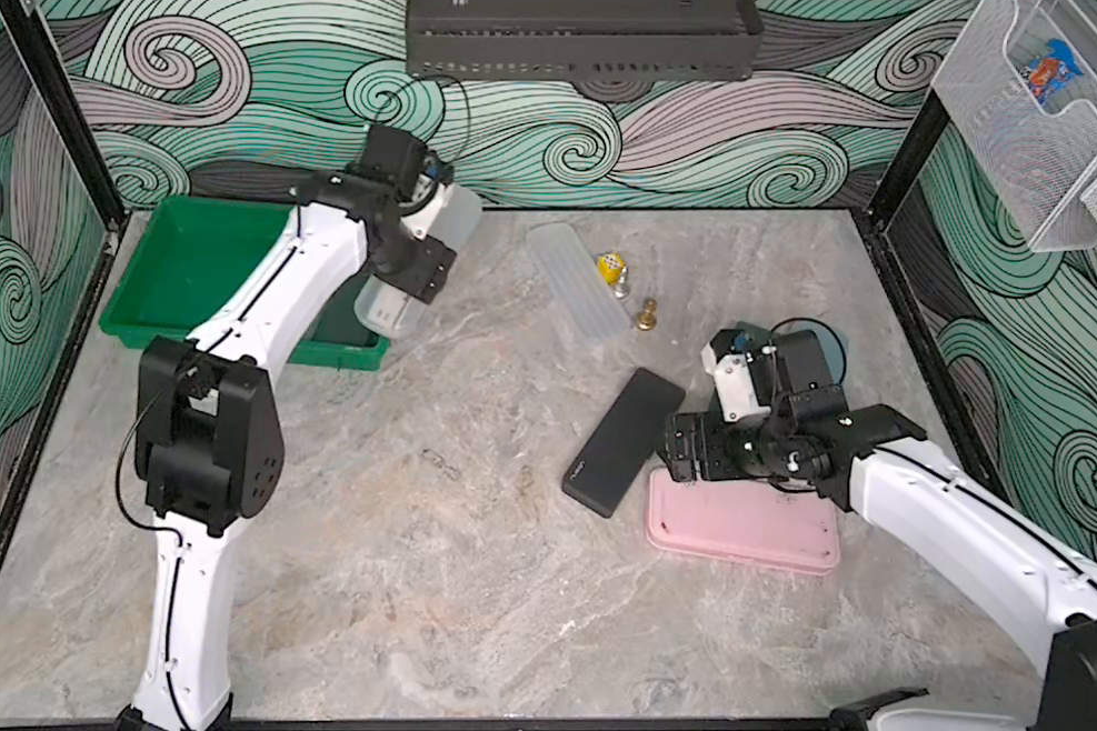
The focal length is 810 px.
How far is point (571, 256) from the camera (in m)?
1.167
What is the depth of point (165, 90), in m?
1.114
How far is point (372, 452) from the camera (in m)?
0.978
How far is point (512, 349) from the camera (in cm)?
107.2
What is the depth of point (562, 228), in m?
1.201
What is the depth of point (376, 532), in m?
0.916
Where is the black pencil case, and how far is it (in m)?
(601, 477), 0.926 m
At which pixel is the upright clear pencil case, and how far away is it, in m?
(575, 278), 1.136 m
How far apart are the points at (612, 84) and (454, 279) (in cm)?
35.0
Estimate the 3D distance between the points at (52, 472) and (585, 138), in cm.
83.2
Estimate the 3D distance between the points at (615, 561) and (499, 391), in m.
0.251
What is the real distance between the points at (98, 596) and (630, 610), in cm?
57.0
